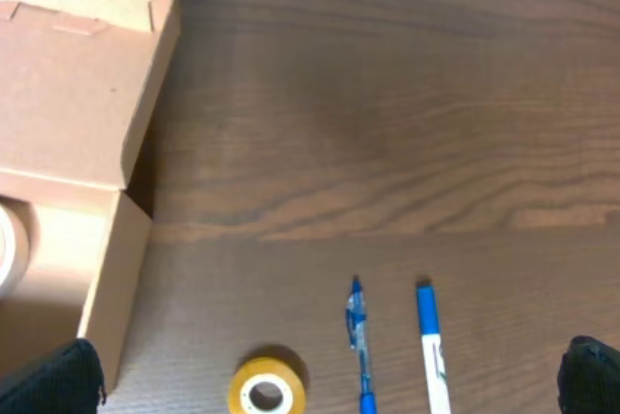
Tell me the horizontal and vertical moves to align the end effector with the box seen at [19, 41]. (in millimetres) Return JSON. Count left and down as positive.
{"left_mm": 210, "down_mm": -38}
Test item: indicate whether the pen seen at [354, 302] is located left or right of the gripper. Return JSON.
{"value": "right"}
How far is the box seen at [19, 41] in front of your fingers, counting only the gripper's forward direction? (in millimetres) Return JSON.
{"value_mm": 263}
